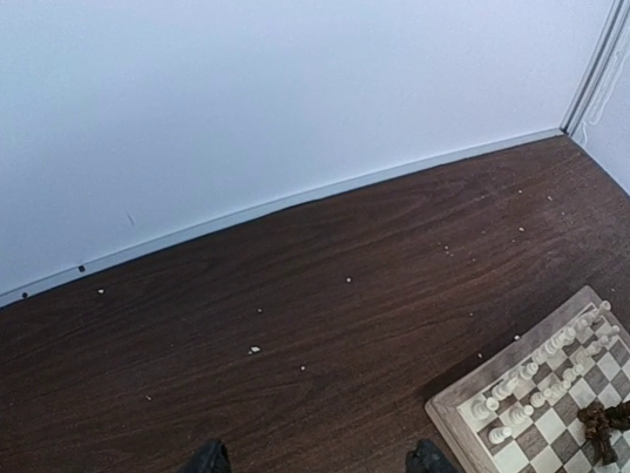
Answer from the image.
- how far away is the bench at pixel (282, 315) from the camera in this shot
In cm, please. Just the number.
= 43.6
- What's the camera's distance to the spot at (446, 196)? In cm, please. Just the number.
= 56.8
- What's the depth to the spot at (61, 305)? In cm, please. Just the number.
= 42.5
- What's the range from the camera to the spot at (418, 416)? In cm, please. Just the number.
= 36.5
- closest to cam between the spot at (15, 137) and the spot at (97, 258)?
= spot at (15, 137)
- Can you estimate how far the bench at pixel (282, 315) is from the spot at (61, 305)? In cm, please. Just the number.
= 28.4
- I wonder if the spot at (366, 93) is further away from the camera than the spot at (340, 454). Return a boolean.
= True
